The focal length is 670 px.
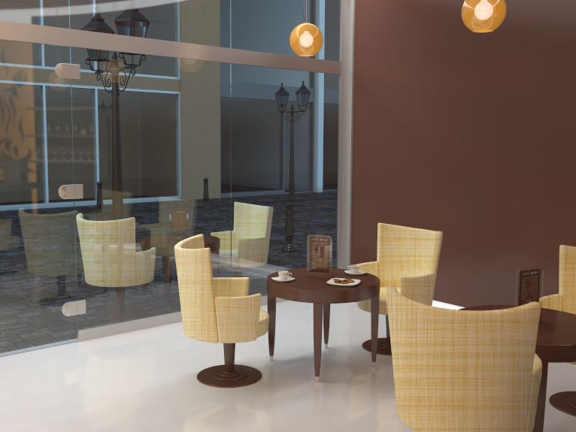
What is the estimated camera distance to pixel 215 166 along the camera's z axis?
6548 mm

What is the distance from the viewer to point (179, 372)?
502cm

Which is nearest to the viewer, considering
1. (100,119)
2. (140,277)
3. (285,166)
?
(100,119)

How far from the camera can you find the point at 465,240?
6.60 meters

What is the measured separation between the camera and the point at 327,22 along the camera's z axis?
7.37 meters

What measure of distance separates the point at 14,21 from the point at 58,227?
1.67 m

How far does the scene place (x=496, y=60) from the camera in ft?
20.3

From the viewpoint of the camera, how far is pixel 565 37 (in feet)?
18.5

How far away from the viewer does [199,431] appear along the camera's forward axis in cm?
399

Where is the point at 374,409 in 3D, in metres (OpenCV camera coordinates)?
(0.56, 1.26, 4.33)

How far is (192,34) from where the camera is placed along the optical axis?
6243 mm

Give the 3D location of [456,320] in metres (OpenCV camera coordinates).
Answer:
(0.75, 0.46, 2.95)

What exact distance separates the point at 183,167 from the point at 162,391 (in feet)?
7.80

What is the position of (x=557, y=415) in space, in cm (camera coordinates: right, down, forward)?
(172, 127, 426)

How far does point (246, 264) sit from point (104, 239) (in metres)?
1.62

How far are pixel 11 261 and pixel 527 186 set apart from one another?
447 cm

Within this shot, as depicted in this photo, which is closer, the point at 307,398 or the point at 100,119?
the point at 307,398

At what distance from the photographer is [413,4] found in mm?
6904

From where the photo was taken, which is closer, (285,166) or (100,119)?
(100,119)

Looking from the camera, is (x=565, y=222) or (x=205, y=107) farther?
(x=205, y=107)

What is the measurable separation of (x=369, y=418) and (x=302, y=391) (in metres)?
0.61

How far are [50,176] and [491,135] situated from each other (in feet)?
13.1

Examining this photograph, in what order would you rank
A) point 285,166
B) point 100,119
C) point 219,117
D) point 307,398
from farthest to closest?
point 285,166 → point 219,117 → point 100,119 → point 307,398
